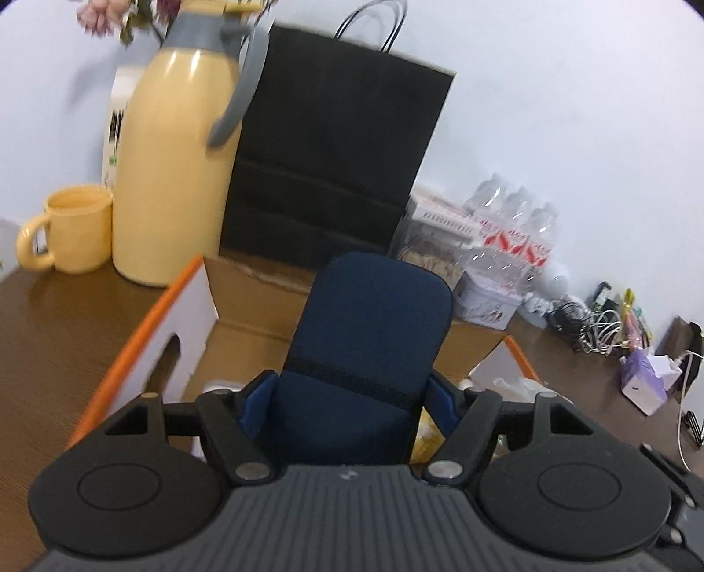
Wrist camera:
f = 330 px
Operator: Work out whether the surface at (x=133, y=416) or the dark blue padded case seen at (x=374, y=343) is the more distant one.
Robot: the dark blue padded case seen at (x=374, y=343)
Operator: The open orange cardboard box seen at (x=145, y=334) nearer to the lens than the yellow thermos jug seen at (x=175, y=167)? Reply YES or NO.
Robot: YES
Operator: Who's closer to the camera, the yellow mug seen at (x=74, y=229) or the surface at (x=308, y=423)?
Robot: the surface at (x=308, y=423)
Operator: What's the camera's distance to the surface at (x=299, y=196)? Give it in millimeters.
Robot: approx. 432 millimeters
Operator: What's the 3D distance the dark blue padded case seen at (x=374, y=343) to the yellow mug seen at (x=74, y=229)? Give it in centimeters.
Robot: approx. 35.1 centimeters
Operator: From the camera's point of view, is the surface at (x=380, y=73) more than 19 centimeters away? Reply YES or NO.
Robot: YES
